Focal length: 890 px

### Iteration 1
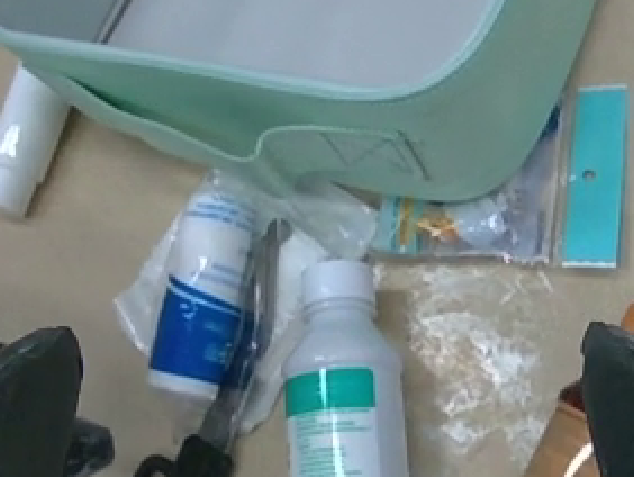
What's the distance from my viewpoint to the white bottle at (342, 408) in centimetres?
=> about 30.9 centimeters

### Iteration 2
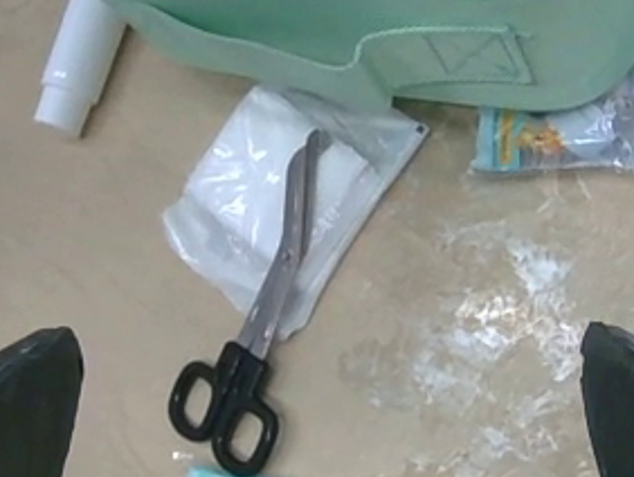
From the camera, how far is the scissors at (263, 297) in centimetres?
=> about 37.7 centimeters
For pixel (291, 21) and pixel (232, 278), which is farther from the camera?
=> pixel (232, 278)
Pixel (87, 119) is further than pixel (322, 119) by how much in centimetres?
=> about 10.0 centimeters

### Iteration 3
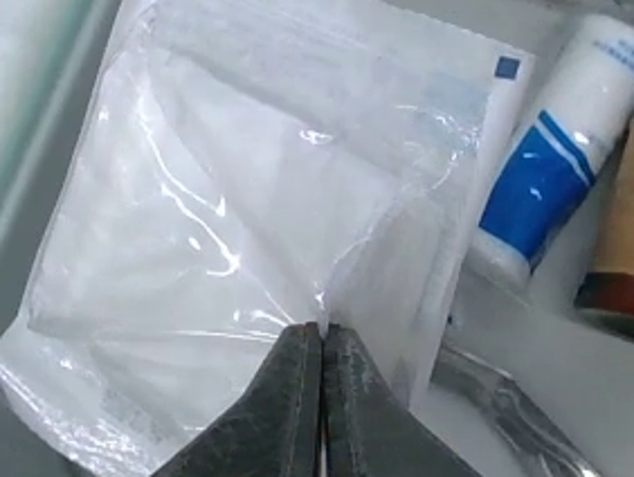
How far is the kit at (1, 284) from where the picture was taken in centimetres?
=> about 24.1 centimeters
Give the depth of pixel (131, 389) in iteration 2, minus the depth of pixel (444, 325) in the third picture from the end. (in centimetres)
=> 6.2 centimeters

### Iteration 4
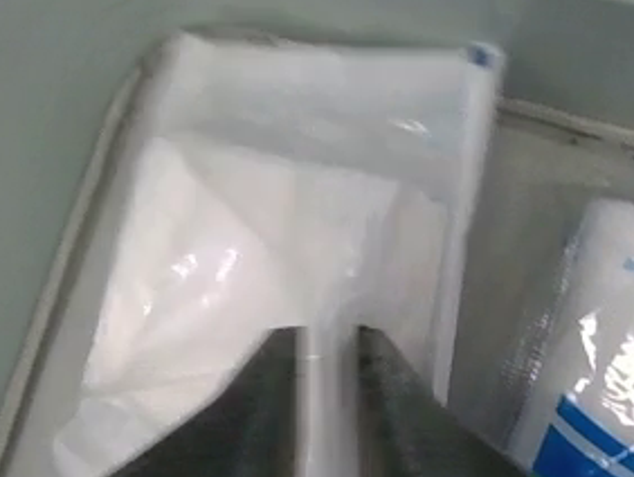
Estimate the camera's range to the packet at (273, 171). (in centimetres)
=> about 16.4 centimeters
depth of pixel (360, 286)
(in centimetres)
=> about 16.0 centimeters

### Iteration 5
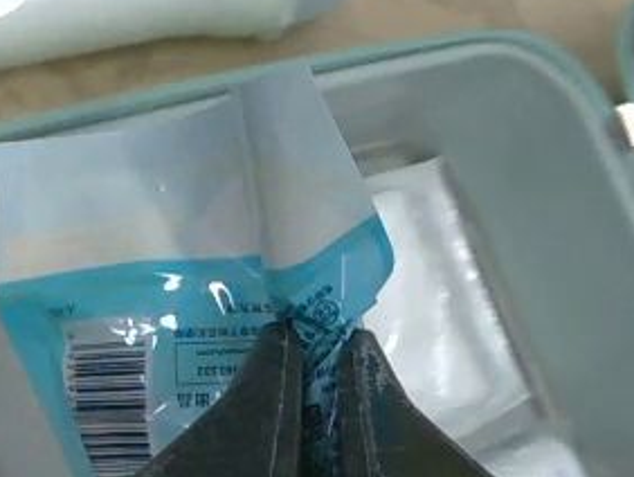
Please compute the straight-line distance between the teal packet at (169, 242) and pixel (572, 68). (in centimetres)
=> about 15.9 centimeters

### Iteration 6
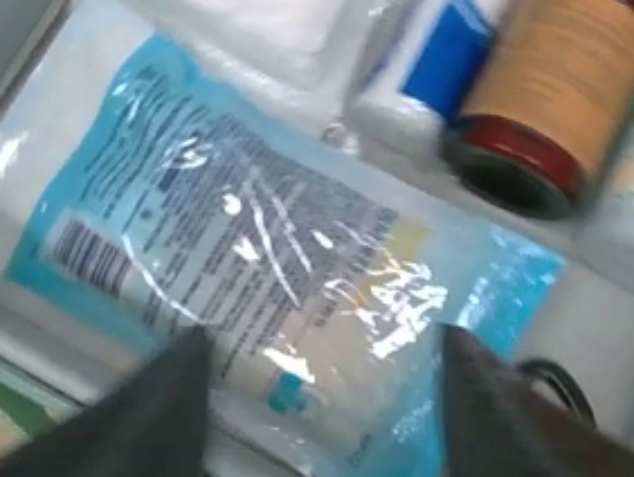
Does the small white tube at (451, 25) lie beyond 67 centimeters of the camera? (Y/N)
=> N
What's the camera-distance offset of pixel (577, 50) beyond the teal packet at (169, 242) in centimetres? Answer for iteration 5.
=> about 22.8 centimeters
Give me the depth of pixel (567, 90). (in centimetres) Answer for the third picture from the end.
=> about 16.4 centimeters
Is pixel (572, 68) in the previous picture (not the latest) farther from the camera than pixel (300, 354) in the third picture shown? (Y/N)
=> Y
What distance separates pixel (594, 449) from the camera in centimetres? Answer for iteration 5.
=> about 30.1 centimeters
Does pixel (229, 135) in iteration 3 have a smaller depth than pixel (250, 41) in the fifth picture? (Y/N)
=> Y
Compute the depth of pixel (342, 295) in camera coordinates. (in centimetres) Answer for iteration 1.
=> about 33.5 centimeters
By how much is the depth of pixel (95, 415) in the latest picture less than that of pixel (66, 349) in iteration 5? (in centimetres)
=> 5.4 centimeters
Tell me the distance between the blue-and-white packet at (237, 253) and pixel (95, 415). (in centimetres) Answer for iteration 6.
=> about 16.4 centimeters
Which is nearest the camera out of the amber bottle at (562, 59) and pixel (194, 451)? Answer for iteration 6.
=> pixel (194, 451)
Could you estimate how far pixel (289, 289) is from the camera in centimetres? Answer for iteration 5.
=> about 14.2 centimeters
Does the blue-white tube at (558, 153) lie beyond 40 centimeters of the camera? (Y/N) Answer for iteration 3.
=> N
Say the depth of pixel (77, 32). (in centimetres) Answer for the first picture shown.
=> about 43.9 centimeters
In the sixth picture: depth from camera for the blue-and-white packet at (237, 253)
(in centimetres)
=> about 26.6 centimeters
